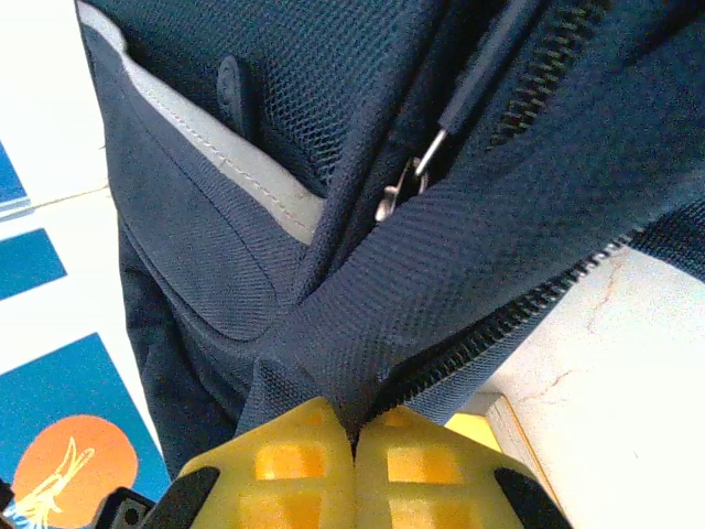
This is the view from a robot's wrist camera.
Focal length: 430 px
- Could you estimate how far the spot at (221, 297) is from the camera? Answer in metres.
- About 0.159 m
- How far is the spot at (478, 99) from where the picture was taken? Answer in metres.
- About 0.078 m
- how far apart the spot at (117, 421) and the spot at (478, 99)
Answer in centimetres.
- About 79.7 cm
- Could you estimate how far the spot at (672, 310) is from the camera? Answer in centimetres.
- About 12.5 cm
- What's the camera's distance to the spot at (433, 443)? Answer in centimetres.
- About 7.2 cm
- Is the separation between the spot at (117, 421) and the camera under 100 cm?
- Yes
